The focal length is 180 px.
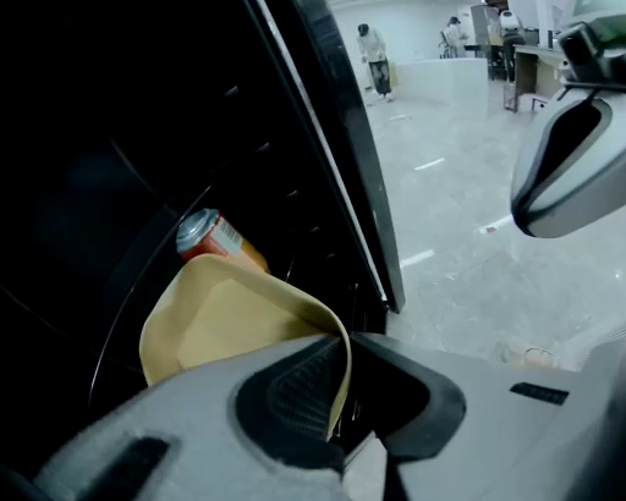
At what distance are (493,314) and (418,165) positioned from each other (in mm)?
1022

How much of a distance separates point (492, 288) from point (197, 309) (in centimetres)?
77.9

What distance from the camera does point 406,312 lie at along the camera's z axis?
56.4cm

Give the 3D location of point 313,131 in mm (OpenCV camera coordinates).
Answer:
(-2, -122, 171)

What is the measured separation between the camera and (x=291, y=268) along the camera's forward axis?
0.942 feet

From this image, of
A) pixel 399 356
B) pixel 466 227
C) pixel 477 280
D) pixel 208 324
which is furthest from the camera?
pixel 466 227

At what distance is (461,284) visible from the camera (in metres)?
0.52

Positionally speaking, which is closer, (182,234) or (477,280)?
(182,234)

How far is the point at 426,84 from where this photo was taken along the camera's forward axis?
1745 millimetres

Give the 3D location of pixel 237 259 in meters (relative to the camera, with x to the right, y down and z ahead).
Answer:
(-0.086, 0.011, 0.208)

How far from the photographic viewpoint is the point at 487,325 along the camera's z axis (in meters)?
0.41

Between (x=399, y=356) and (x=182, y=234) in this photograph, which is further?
(x=182, y=234)

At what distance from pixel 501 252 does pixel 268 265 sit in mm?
820

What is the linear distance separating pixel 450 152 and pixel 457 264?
980 millimetres

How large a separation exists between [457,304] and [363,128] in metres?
0.62

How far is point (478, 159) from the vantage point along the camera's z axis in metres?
0.84

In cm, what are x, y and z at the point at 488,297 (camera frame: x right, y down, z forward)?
(58.1, 16.8, 44.7)

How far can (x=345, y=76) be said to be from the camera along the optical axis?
0.14 m

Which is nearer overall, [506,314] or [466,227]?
[506,314]

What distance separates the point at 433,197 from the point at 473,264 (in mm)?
445

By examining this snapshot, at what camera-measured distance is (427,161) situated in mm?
1028

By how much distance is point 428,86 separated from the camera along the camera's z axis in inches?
67.72

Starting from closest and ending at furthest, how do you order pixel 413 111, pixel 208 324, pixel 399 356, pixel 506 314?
pixel 399 356 < pixel 208 324 < pixel 506 314 < pixel 413 111
